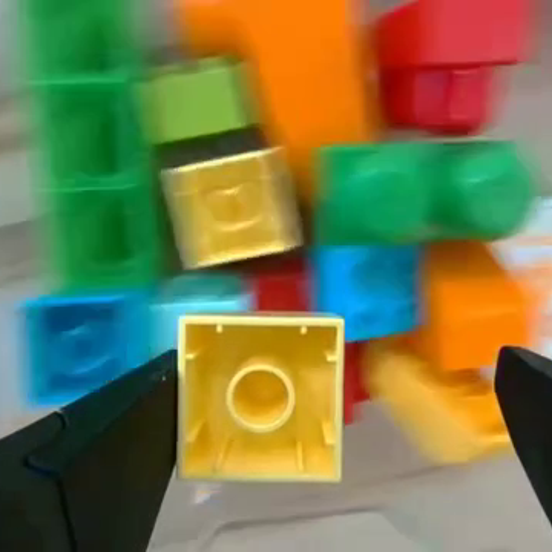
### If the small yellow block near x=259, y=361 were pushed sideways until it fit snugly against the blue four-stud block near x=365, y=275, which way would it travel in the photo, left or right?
right

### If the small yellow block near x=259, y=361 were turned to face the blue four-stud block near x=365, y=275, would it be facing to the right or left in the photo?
right

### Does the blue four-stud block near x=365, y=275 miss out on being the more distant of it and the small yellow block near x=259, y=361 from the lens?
no

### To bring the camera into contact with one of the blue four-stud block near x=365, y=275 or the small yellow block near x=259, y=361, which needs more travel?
the blue four-stud block

